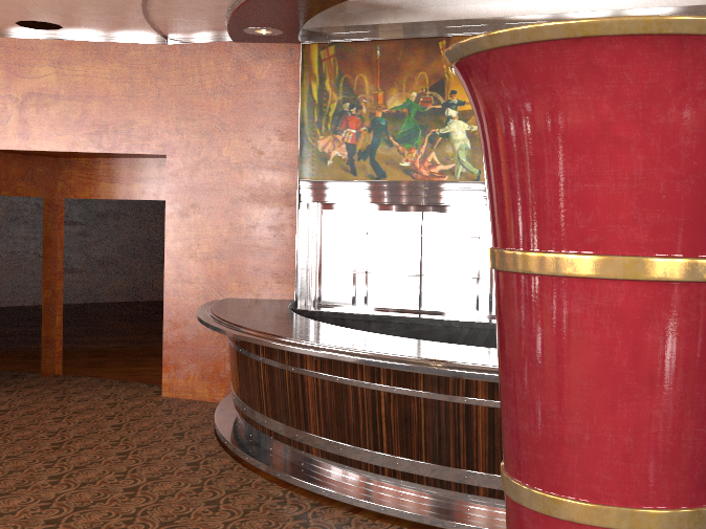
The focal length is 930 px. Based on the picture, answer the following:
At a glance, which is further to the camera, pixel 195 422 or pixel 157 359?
pixel 157 359

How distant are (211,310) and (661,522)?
7.32m

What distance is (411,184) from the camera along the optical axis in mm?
8623

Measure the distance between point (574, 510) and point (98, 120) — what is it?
9101 millimetres

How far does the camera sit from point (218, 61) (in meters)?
9.14

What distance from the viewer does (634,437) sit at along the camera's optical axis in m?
0.82

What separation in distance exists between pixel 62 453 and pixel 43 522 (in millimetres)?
1655

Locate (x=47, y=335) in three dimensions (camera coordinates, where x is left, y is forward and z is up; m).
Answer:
(3.42, 10.53, -0.80)

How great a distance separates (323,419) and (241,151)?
12.1 ft

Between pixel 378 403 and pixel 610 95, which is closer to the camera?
pixel 610 95

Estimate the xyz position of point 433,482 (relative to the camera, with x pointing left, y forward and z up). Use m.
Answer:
(-0.49, 5.68, -1.33)

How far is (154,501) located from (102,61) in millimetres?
4996

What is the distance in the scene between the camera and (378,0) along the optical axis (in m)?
8.26

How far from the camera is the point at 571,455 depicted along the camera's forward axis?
0.85 m

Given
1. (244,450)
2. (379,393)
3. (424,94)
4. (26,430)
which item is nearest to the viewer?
(379,393)

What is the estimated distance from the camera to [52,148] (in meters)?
9.36

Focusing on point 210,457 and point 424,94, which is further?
point 424,94

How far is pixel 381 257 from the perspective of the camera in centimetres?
903

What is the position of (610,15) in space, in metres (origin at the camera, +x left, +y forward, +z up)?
(-2.18, 7.80, 2.12)

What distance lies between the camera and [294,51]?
356 inches

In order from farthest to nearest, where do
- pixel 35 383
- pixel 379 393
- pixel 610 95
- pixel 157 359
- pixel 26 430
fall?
pixel 157 359
pixel 35 383
pixel 26 430
pixel 379 393
pixel 610 95

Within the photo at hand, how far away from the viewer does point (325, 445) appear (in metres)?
6.27

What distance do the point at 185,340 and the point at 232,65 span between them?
9.10 ft
